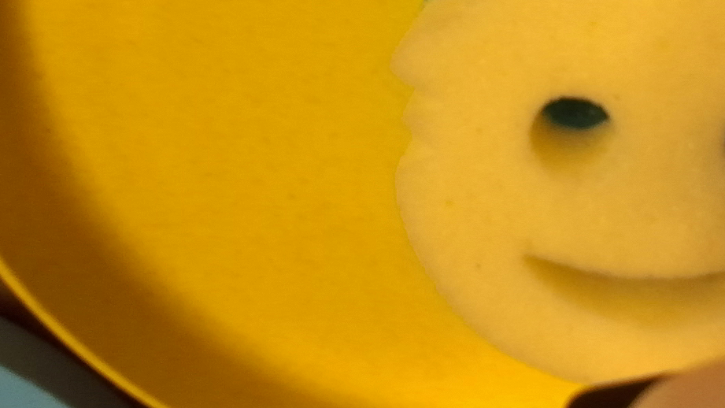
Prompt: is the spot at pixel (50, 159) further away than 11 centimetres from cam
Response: Yes

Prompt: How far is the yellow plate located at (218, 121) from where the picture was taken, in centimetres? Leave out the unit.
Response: 19.8

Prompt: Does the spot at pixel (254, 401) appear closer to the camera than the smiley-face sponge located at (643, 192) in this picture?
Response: No

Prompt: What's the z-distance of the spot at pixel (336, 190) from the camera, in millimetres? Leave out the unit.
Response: 205

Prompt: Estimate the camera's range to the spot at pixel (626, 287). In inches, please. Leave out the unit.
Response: 6.4

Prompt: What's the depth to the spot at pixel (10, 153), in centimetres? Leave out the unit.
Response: 19.8

